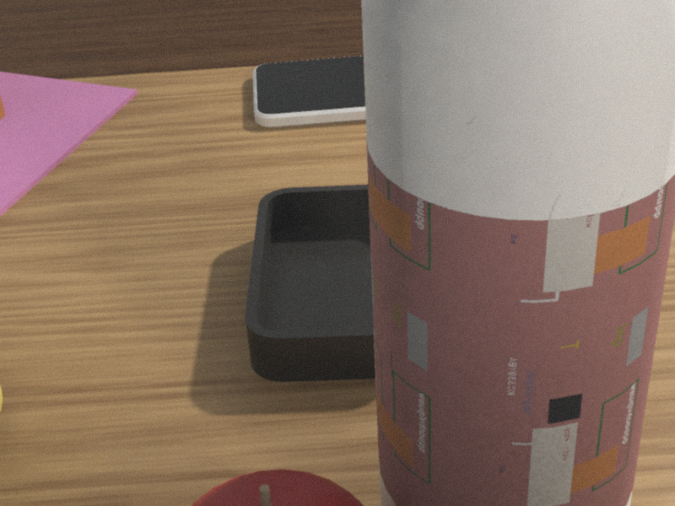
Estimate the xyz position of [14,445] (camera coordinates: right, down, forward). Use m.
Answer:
(-0.119, 0.071, 0.398)

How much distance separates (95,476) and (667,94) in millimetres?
247

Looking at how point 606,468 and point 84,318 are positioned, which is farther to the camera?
point 84,318

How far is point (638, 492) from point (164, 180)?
290 millimetres

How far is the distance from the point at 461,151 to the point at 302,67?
417 mm

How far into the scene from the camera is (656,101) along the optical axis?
22.4 centimetres

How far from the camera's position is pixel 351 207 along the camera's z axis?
49.7 centimetres

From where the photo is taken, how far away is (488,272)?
0.797 feet

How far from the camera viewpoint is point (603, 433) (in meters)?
0.276

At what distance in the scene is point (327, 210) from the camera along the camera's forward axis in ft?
1.633

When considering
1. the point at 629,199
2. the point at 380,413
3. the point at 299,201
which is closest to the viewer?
the point at 629,199

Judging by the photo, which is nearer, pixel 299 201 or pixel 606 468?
pixel 606 468

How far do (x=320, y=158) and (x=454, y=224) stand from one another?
1.069ft

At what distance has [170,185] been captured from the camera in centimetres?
54.5

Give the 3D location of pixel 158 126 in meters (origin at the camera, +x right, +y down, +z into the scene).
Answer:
(-0.099, -0.070, 0.599)

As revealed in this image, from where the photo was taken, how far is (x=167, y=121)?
603 millimetres

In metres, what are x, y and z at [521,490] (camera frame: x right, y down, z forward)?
(0.048, 0.062, 0.280)

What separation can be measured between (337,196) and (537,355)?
24.9 cm

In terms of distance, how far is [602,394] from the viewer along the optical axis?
0.267 meters

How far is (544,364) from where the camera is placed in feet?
0.840

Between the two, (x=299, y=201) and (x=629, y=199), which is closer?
(x=629, y=199)

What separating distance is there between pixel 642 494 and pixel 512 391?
12.8cm

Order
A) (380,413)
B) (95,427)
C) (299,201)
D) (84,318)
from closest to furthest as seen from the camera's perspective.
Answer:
1. (380,413)
2. (95,427)
3. (84,318)
4. (299,201)
